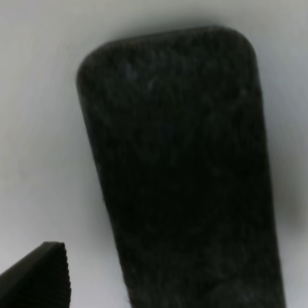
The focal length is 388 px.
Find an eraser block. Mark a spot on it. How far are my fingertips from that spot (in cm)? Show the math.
Where the fingertips would meet: pixel (202, 251), depth ≈ 12.4 cm
Eraser block: pixel (181, 167), depth ≈ 11.9 cm
Forward = object depth - fingertip depth = 11.9 - 12.4 = -0.5 cm
Right of the fingertips ≈ -0.6 cm
Down from the fingertips ≈ -2.7 cm
Straight-line distance = √(forward² + right² + down²) = √((-0.5)² + (-0.6)² + (-2.7)²) = 2.8 cm
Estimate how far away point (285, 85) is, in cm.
12.8
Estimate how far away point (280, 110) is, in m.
0.131
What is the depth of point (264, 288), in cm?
13.3
